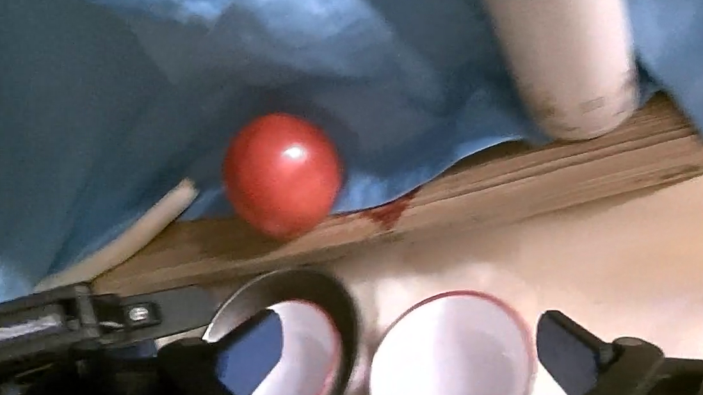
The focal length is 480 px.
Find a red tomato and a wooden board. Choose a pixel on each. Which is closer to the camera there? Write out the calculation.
Red tomato: at (280, 169), depth ≈ 24.9 cm
Wooden board: at (664, 146), depth ≈ 21.7 cm
Comparison: 21.7 < 24.9
Closer to the camera: wooden board
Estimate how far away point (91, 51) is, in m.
0.254
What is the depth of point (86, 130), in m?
0.302
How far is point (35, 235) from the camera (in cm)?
35.0
